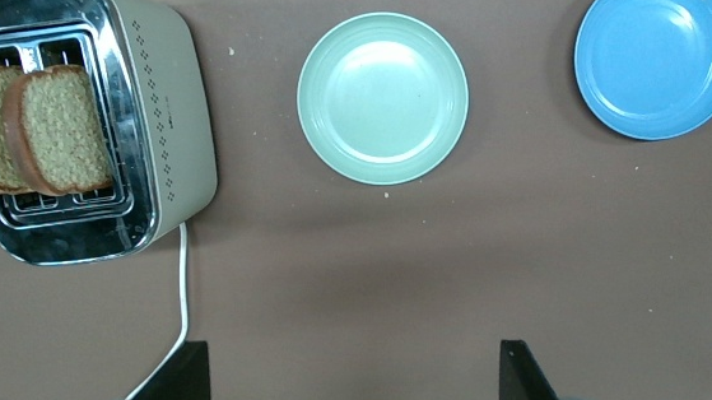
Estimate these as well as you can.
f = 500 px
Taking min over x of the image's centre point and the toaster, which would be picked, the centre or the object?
The object
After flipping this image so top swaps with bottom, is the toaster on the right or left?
Left
